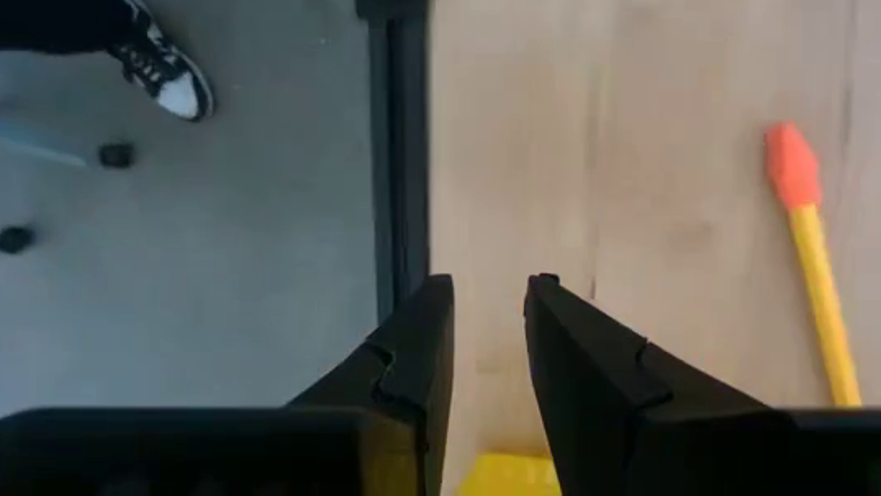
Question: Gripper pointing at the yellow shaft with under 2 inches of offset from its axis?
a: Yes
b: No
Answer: b: No

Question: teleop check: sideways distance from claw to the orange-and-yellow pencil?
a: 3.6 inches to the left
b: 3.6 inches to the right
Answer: b: 3.6 inches to the right

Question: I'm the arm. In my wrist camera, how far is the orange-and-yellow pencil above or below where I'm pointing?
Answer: 0.6 inches up

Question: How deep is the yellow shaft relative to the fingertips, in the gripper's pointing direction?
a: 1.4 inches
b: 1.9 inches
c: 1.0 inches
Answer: b: 1.9 inches

